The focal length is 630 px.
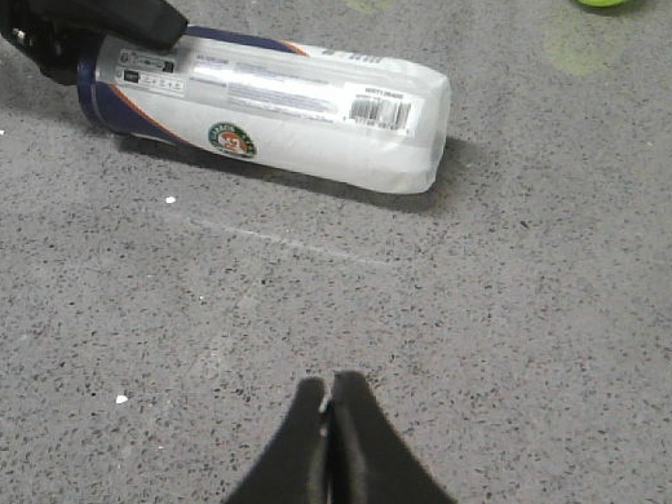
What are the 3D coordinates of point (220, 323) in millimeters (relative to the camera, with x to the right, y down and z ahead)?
(-60, 37, 330)

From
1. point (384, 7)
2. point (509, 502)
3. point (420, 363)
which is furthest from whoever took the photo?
point (384, 7)

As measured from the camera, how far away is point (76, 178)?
0.404 m

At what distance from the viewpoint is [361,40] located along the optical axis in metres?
0.501

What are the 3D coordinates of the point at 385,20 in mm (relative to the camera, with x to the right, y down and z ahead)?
(40, -189, 520)

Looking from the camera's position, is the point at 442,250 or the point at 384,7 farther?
the point at 384,7

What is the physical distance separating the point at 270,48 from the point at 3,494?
0.260m

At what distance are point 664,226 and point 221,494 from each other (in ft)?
0.912

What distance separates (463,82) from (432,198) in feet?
0.402

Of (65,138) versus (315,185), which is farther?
(65,138)

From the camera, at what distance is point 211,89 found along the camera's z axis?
0.359m

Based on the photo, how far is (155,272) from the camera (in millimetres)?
354

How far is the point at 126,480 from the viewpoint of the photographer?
0.278 metres

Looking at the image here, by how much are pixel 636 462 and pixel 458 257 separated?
0.131 meters

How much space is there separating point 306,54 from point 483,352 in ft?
0.617

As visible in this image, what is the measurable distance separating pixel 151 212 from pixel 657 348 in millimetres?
285

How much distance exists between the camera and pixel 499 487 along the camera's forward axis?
27.1 centimetres

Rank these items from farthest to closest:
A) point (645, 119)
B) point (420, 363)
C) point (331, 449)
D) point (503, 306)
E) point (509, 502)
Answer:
point (645, 119) → point (503, 306) → point (420, 363) → point (509, 502) → point (331, 449)

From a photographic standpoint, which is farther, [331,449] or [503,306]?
[503,306]

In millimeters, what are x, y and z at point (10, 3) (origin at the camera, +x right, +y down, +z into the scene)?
(-180, -138, 355)

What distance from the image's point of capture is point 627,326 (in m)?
0.322

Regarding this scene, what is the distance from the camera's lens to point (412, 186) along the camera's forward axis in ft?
1.164

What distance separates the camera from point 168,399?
302 millimetres
